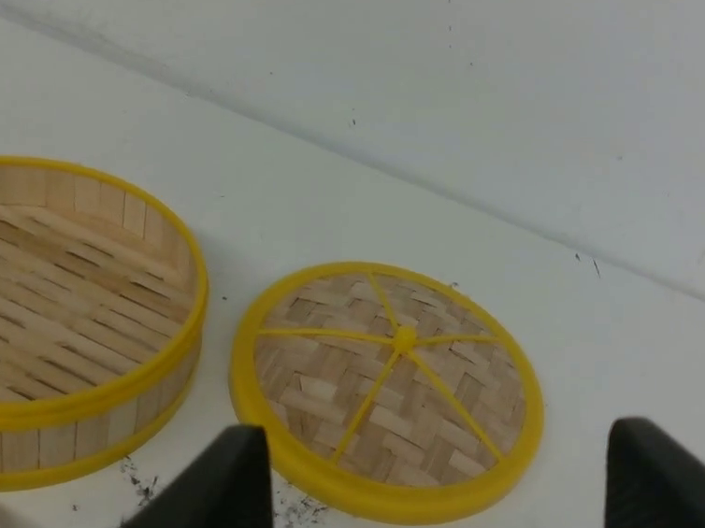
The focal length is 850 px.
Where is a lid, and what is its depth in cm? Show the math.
Pixel: (387, 386)
Edges: (242, 322), (527, 465)
Apparent size = √((527 - 242)² + (465 - 322)²) = 319 px
True size ≈ 21.2 cm
Distance from the camera = focal length × true size / apparent size = 850 × 21.2 / 319 = 56.5 cm
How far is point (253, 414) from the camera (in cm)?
52.4
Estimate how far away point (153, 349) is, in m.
0.52
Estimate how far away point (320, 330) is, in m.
0.57
